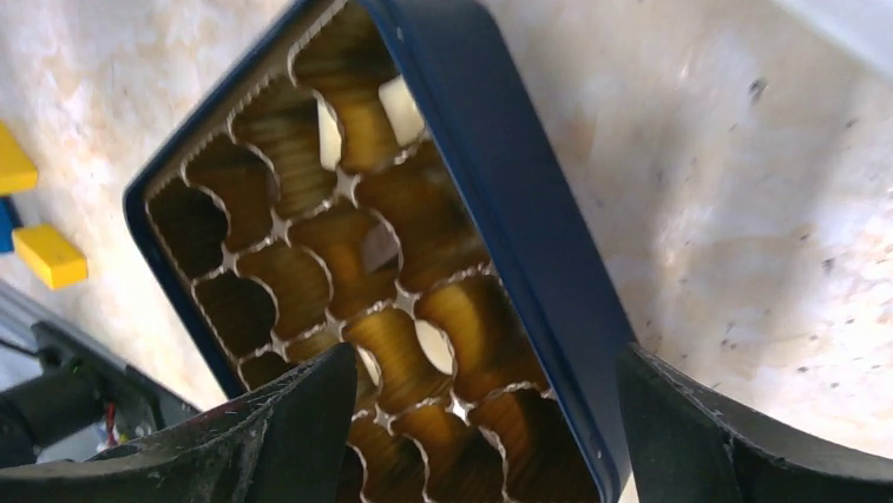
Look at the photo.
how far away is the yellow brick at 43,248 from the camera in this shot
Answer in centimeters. 40 centimeters, roughly.
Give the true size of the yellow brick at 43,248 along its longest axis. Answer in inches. Somewhere around 2 inches.
